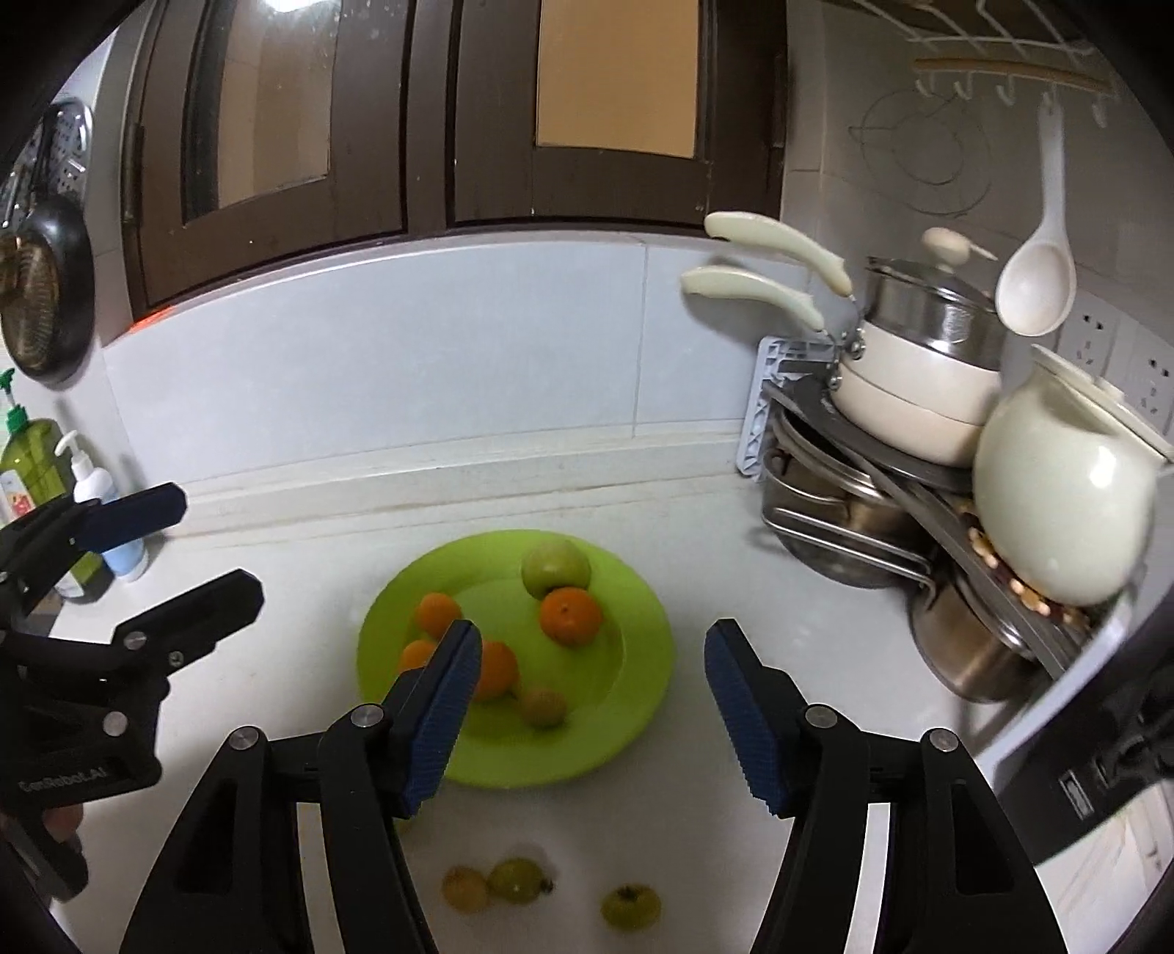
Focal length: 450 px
The direct distance between the large orange at (569, 614) and the green plate at (613, 684) works out to 56mm.
The physical width of the large orange at (569, 614) comes out to 43mm.
